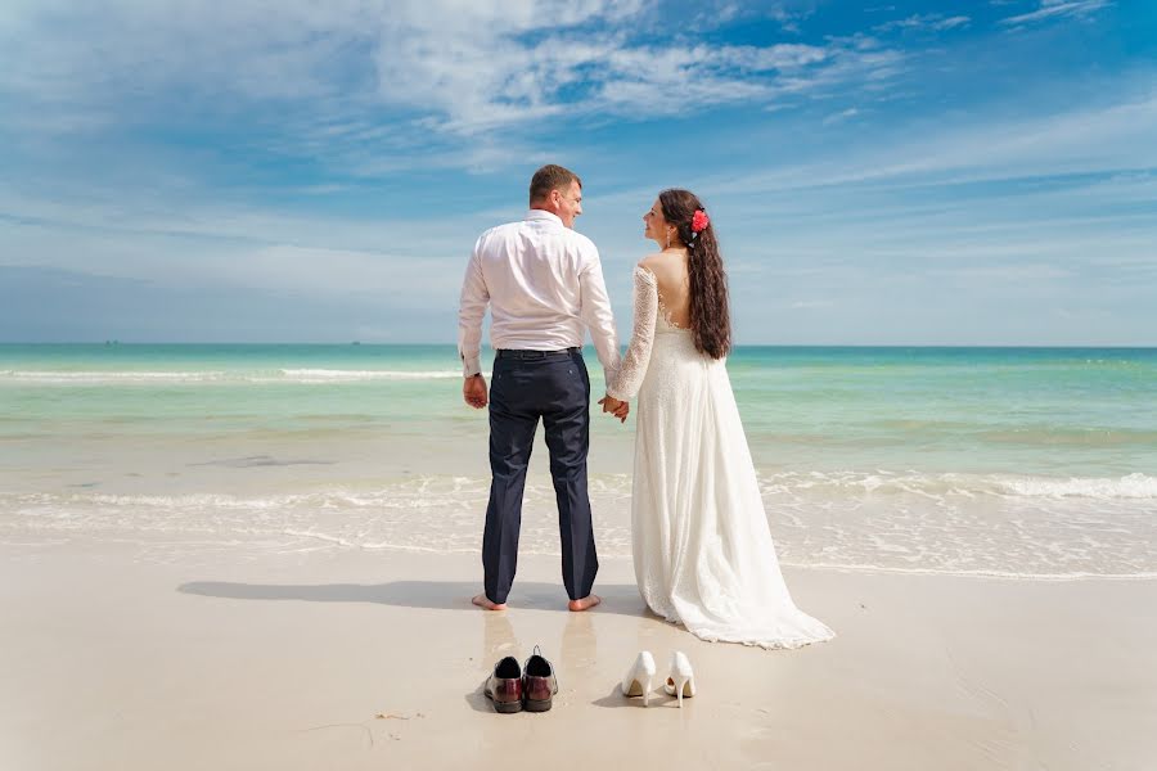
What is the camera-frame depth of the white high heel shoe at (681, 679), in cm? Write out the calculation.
Opposite edges: (675, 651), (680, 707)
Real size across the line of sight ≈ 20.6 cm
Apparent size = √((680 - 675)² + (707 - 651)²) = 56 px
Focal length ≈ 850 px
Depth = focal length · real size / apparent size = 850 · 20.6 / 56 = 312.7 cm
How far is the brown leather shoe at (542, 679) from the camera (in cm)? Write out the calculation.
Opposite edges: (536, 646), (535, 712)
Real size across the line of sight ≈ 23.9 cm
Apparent size = √((536 - 535)² + (712 - 646)²) = 66 px
Depth = focal length · real size / apparent size = 850 · 23.9 / 66 = 307.8 cm
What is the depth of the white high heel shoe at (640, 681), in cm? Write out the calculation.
Opposite edges: (648, 651), (629, 698)
Real size across the line of sight ≈ 18.8 cm
Apparent size = √((648 - 629)² + (698 - 651)²) = 51 px
Depth = focal length · real size / apparent size = 850 · 18.8 / 51 = 313.3 cm
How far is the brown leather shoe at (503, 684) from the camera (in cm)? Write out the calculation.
Opposite edges: (507, 655), (507, 713)
Real size across the line of sight ≈ 20.9 cm
Apparent size = 713 - 655 = 58 px
Depth = focal length · real size / apparent size = 850 · 20.9 / 58 = 306.3 cm
